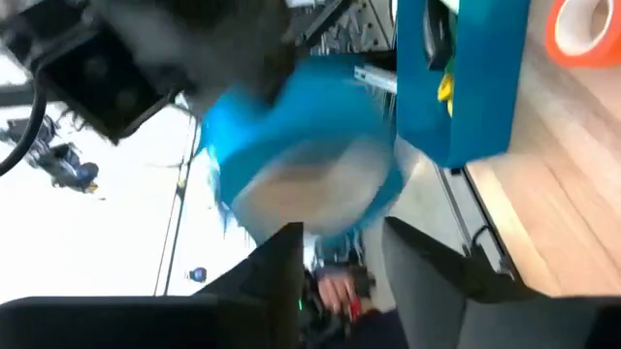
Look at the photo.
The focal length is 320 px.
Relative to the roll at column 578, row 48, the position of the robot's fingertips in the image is lower.
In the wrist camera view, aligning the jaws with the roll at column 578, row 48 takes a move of 174 millimetres right and 63 millimetres up.
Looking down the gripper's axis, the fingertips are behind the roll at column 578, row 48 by 137 millimetres.
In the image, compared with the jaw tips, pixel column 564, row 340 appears lower.
